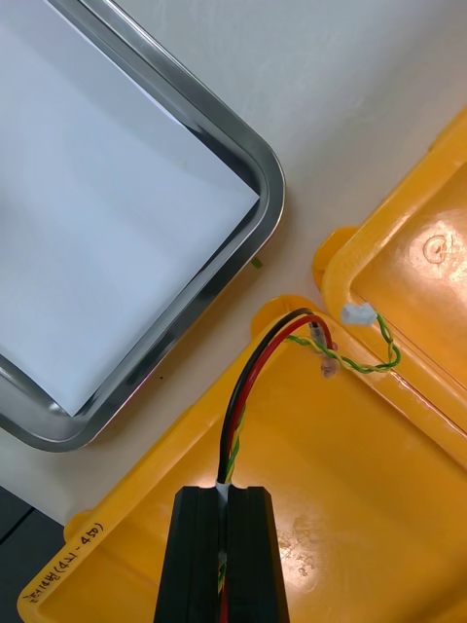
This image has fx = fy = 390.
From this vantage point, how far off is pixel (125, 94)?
23.1 cm

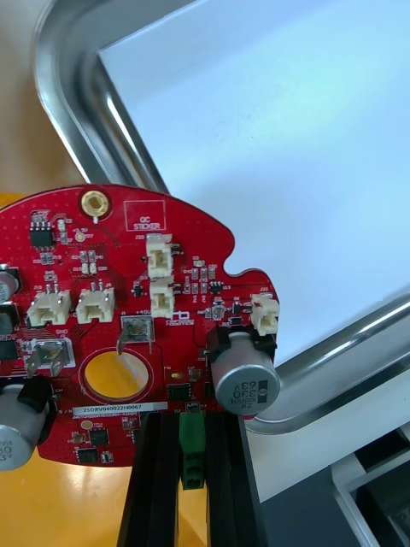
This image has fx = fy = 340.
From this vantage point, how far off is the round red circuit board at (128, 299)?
9.1 cm

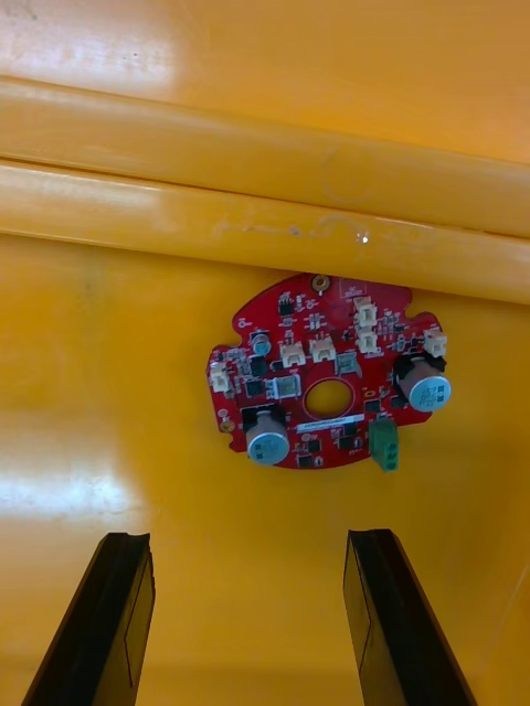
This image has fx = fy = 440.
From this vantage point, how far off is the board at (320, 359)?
15.9 cm

